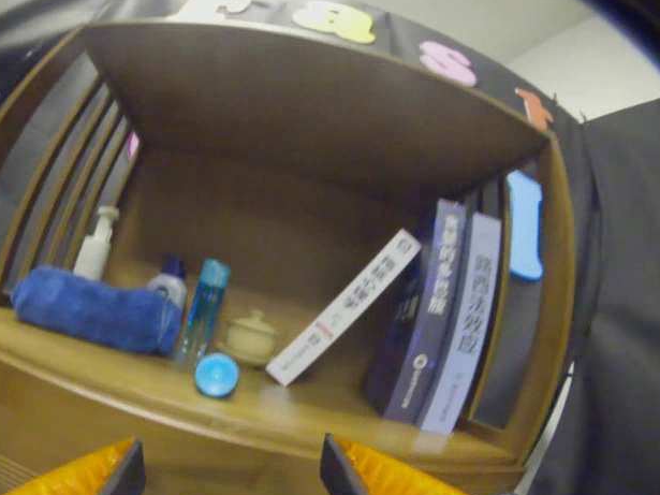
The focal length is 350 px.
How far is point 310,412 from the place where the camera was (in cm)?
25.8

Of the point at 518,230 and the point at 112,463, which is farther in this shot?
the point at 518,230

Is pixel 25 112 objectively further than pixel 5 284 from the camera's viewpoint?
No

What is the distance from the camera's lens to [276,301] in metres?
0.55

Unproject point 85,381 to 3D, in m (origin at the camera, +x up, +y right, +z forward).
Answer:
(-0.086, -0.139, 0.152)

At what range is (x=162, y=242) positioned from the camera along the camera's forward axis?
0.53 meters

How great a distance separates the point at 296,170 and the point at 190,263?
0.26 metres

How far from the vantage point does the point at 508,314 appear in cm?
72.4

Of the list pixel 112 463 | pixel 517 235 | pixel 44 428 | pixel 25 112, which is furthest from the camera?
pixel 517 235

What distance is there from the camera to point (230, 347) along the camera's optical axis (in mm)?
416

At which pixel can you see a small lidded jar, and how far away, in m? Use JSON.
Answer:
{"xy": [251, 336], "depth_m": 0.416}

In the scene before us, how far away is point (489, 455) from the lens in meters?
0.23

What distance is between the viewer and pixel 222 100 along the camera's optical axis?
1.409 ft

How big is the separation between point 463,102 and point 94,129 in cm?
45.3

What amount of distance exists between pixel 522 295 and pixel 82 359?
85.1cm

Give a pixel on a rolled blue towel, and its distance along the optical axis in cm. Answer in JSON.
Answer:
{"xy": [98, 310], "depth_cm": 25.8}

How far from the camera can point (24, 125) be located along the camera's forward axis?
0.23 m

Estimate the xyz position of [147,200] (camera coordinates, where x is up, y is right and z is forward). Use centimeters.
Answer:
(10.4, -30.3, 54.1)

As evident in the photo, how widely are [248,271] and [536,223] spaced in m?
0.76
